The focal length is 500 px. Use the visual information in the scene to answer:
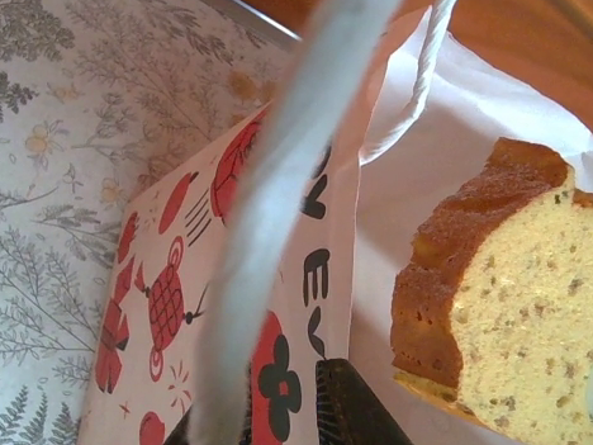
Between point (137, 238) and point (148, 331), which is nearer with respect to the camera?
point (148, 331)

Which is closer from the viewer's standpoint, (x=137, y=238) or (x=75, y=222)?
(x=137, y=238)

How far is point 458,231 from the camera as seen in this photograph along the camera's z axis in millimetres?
145

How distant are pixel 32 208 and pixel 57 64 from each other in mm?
109

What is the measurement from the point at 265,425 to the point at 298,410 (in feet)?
0.07

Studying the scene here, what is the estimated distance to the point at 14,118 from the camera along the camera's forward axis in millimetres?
316

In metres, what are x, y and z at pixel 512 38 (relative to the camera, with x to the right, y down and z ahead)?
(0.223, -0.190, 0.512)

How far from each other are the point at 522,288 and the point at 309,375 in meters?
0.07

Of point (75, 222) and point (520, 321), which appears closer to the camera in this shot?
point (520, 321)

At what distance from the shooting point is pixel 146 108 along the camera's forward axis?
0.38 meters

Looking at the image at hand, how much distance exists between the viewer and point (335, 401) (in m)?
0.07

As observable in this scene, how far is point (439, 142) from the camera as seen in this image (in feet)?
0.75

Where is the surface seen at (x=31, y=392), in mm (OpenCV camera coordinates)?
(-158, 101, 288)

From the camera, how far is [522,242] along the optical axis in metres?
0.14

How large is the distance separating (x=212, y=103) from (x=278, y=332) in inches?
11.80

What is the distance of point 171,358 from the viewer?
21.3 cm

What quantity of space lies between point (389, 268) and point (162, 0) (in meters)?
0.30

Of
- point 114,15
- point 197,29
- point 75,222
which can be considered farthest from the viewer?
point 197,29

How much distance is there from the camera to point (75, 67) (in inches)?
13.76

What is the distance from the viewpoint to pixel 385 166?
0.839 feet

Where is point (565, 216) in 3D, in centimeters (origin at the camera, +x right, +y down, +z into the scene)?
(7.9, -0.2, 14.8)

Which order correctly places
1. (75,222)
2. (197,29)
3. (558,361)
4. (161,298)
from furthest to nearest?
(197,29) > (75,222) > (161,298) > (558,361)

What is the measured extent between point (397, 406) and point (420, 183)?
12.1 cm
